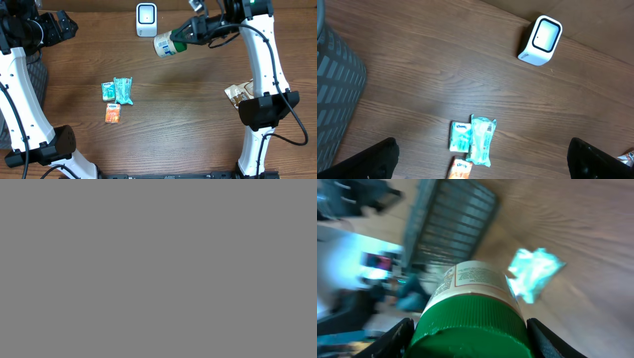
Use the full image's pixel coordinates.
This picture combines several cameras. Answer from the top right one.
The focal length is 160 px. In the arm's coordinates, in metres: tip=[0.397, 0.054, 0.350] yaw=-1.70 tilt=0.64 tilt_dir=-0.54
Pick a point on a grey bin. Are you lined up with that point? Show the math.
Grey bin: at (337, 99)
Going straight down, the gripper lands at: (438, 117)
Offset right in the picture ≈ -0.179 m
Offset up in the picture ≈ 0.036 m
Picture right, in the arm's axes = (cos(yaw), sin(yaw)) = (cos(-1.70), sin(-1.70)) = (-0.129, -0.992)
Picture up, in the arm's axes = (-sin(yaw), cos(yaw)) = (0.992, -0.129)
Move = offset right * picture right + offset up * picture up = -0.179 * (-0.129, -0.992) + 0.036 * (0.992, -0.129) = (0.059, 0.173) m
Goal = tip + move = (0.397, 0.054) + (0.059, 0.173) = (0.456, 0.227) m
Distance to move = sqrt(0.059^2 + 0.173^2) = 0.183 m
Lined up (within 0.02 m)? 0.183 >= 0.02, so no
